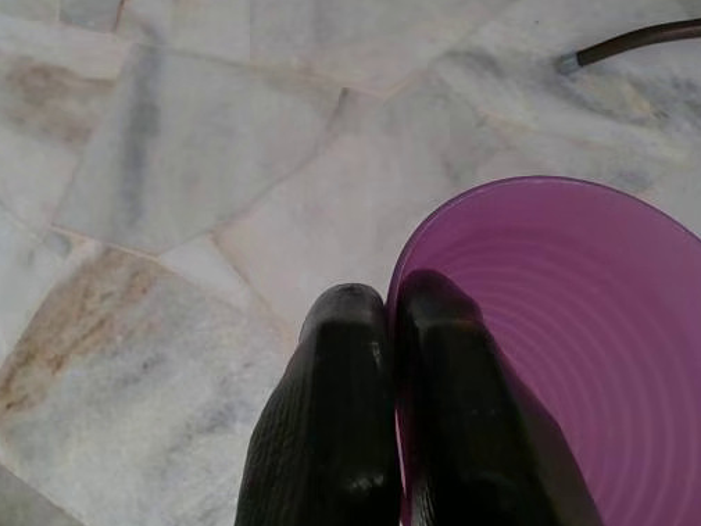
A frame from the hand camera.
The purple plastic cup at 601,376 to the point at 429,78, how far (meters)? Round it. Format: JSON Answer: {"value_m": 0.74}
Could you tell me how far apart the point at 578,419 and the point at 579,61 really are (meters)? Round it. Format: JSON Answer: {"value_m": 0.74}
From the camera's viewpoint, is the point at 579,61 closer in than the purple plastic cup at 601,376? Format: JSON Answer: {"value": false}
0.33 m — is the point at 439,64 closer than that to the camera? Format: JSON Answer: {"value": false}
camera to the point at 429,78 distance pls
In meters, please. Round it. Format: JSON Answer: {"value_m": 0.81}
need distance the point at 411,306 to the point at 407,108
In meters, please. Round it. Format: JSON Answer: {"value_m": 0.75}
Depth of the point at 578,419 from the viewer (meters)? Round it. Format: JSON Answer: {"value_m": 0.13}
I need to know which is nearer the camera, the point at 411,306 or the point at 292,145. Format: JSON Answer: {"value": "point at 411,306"}
